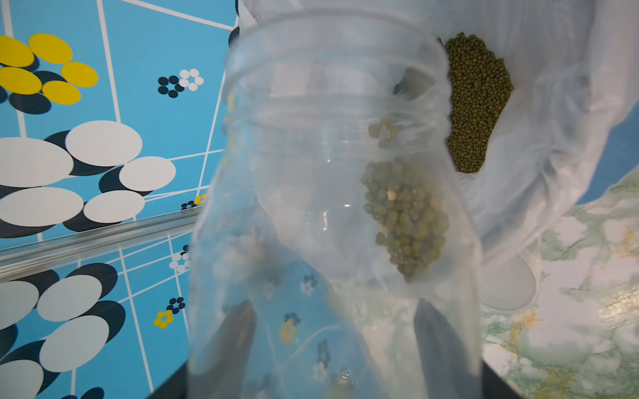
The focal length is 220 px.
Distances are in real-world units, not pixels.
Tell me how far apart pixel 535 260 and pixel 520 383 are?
0.595 feet

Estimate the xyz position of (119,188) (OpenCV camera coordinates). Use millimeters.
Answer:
(-430, 2, 455)

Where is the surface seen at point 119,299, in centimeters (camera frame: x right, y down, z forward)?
(-40.6, 20.2, 42.9)

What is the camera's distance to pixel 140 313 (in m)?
0.431

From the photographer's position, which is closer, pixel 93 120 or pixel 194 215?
pixel 93 120

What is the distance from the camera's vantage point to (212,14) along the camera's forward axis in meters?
0.353

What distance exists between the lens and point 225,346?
0.244 feet

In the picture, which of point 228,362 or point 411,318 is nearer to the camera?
point 228,362

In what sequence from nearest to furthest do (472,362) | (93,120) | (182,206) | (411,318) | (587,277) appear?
(472,362) < (411,318) < (587,277) < (93,120) < (182,206)

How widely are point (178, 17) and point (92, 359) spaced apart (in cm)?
53.0

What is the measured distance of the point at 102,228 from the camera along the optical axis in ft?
1.562

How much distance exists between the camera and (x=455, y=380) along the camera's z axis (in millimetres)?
65

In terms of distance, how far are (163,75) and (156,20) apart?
0.077 meters

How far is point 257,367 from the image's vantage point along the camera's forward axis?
0.096m

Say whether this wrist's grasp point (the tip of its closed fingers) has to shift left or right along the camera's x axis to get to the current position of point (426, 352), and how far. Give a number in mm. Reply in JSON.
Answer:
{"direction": "right", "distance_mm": 35}

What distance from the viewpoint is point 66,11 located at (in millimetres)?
266

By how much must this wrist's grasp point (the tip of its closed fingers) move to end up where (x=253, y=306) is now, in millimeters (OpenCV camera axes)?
(-44, 13, 31)

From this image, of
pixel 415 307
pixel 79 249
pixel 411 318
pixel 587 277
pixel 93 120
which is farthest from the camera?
pixel 79 249

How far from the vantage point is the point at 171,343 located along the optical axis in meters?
0.425

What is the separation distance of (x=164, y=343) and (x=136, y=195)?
291 millimetres

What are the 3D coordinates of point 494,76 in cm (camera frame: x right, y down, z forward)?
(20.0, -12.7, 27.3)

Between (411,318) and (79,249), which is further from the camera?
(79,249)

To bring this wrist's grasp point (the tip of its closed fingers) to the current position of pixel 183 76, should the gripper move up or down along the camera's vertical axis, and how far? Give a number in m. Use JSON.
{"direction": "up", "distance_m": 0.232}

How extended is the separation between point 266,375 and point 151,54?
17.24 inches

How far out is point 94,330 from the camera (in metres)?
0.390

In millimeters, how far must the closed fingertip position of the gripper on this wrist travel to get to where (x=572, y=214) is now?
326

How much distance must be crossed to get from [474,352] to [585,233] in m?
0.313
